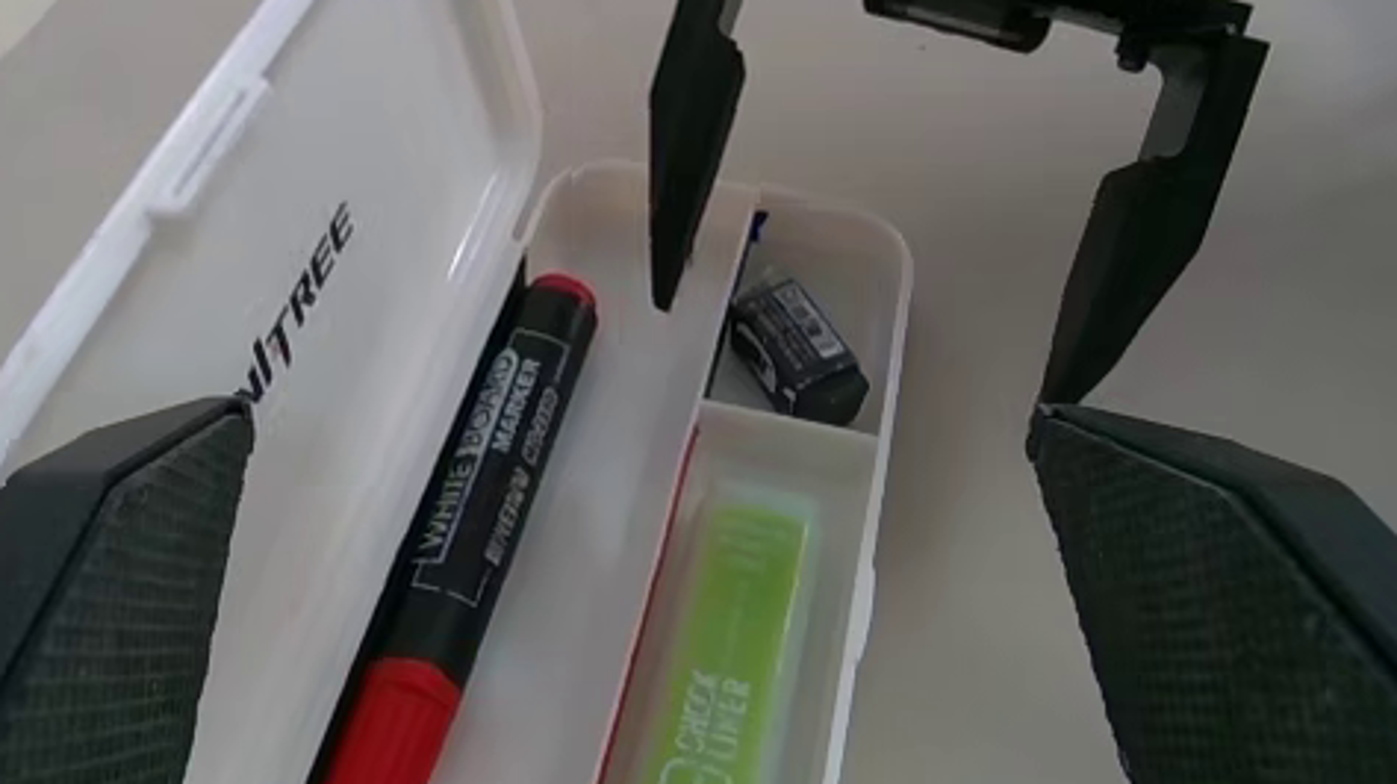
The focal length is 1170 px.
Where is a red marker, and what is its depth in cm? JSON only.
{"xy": [458, 558], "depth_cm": 20.7}
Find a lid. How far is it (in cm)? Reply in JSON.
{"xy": [307, 249], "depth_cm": 18.5}
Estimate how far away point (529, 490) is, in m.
0.219
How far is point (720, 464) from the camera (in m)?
0.222
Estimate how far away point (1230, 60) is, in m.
0.170
